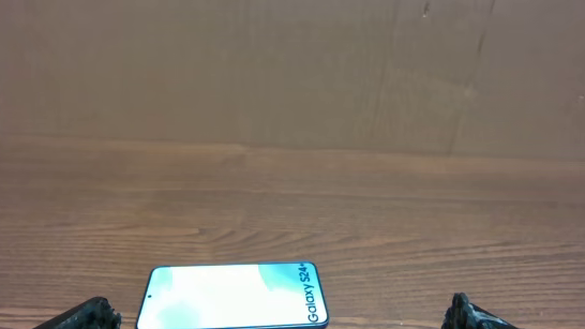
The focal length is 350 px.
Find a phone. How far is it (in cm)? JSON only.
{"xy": [237, 298], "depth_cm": 30.3}
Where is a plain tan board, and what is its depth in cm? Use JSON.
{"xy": [328, 73], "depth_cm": 56.1}
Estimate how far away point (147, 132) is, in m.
0.604
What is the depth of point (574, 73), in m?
0.564
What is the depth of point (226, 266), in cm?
33.7
